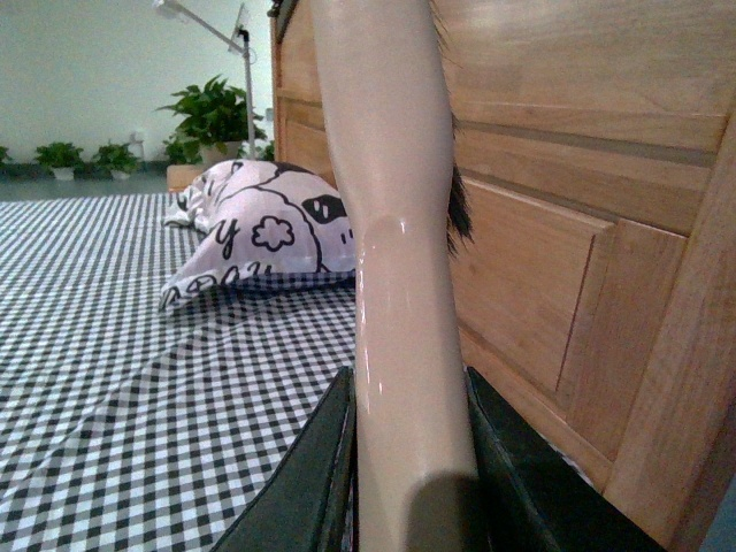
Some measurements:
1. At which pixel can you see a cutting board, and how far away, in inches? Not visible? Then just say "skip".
skip
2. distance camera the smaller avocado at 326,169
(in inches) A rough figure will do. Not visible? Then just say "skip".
skip
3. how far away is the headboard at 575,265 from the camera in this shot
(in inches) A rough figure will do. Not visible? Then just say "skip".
roughly 18 inches
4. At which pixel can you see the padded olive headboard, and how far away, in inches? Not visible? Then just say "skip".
skip
